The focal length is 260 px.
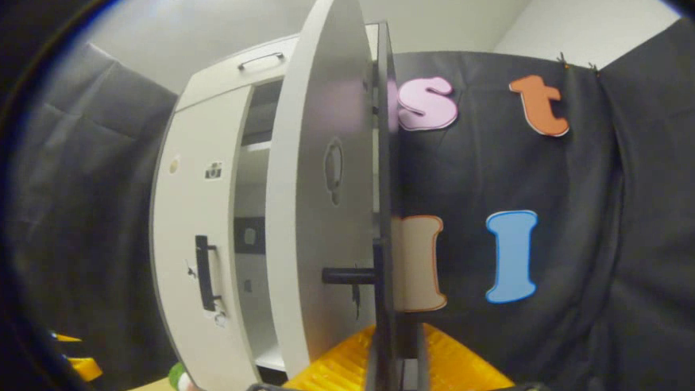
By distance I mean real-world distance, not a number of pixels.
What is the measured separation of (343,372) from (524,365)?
92.5 centimetres

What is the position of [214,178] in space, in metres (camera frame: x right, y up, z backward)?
(-0.248, 0.041, -0.423)

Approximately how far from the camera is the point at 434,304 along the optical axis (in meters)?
0.629

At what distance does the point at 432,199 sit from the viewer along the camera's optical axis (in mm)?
668

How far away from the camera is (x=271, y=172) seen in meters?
0.122

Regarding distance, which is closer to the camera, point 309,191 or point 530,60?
point 309,191

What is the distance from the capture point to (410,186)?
69.0cm

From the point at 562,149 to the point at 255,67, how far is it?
0.876 meters

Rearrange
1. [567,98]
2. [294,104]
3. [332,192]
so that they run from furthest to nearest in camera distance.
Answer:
1. [567,98]
2. [332,192]
3. [294,104]

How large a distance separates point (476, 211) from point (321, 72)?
2.045ft

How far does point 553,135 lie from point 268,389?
2.892ft

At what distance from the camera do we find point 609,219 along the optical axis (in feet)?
1.528

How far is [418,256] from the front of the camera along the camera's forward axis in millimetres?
643

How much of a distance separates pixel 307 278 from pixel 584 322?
95.1 cm

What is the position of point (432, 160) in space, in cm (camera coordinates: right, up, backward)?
(23.6, 11.5, -68.4)

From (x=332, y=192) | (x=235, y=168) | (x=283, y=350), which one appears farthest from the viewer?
(x=235, y=168)

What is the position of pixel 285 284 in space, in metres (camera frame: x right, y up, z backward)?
(-0.030, -0.045, -0.110)

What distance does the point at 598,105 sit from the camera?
0.508m

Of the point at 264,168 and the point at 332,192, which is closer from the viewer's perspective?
the point at 332,192

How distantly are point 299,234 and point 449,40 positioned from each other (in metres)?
2.167

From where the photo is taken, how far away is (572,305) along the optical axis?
1.598ft

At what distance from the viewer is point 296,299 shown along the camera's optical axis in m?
0.108

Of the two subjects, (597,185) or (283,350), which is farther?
(597,185)
